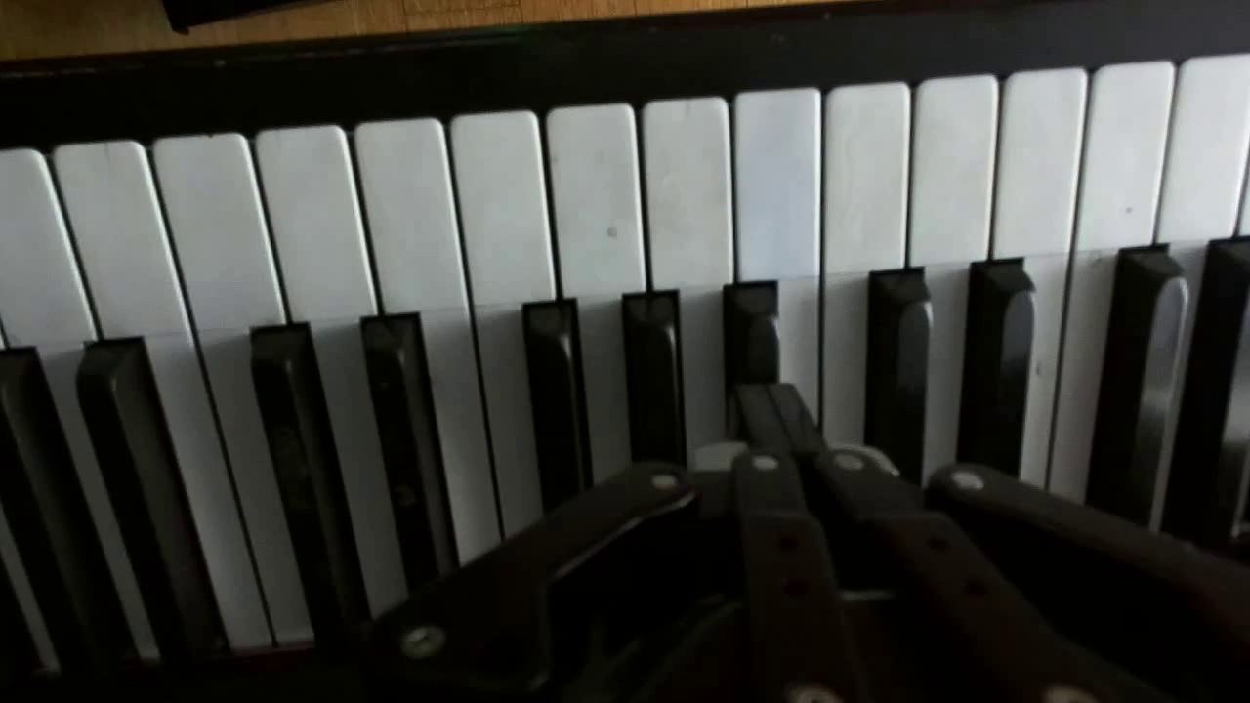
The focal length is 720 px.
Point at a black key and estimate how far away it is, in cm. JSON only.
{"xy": [119, 398], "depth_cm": 17.9}
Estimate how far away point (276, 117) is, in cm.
17.5
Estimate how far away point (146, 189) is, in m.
0.175
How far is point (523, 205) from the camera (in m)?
0.183
